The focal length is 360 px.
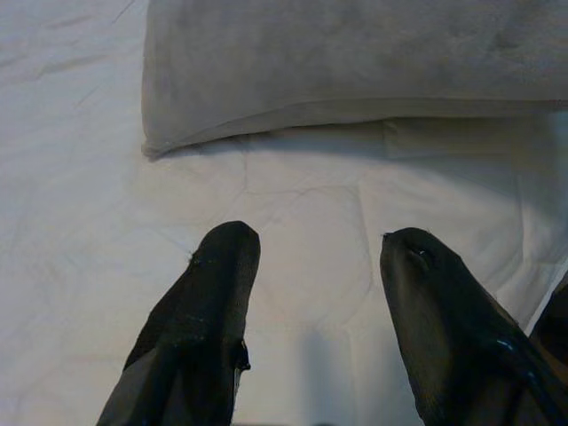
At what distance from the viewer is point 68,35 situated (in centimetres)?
51.4

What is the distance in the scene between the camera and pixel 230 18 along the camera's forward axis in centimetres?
23.1

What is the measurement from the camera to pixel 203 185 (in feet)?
1.02

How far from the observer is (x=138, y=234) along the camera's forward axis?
0.984ft

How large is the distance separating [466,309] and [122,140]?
373mm

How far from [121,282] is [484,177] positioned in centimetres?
28.6

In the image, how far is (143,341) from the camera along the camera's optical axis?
0.06 metres

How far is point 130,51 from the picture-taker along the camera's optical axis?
1.486 ft

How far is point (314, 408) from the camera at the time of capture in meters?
0.22

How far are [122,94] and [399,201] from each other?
12.91 inches

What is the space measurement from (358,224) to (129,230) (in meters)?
0.19

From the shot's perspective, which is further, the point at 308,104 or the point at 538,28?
the point at 308,104

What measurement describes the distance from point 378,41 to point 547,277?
195mm

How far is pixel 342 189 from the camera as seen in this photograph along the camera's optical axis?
0.923 feet

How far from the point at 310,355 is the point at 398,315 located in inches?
6.03

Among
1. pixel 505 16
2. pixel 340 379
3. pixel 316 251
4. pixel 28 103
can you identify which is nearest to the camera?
pixel 505 16

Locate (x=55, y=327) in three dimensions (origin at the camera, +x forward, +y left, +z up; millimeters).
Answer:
(272, 173, -86)

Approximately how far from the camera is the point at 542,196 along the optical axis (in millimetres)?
265

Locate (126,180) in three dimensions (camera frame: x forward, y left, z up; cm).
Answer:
(33.6, 14.8, 3.1)

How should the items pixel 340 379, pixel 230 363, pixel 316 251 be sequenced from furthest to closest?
pixel 316 251 > pixel 340 379 > pixel 230 363

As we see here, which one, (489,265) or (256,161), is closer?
(489,265)

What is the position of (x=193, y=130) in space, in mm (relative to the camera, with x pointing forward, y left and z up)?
(317, 82, 73)

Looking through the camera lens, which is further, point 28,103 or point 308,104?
point 28,103
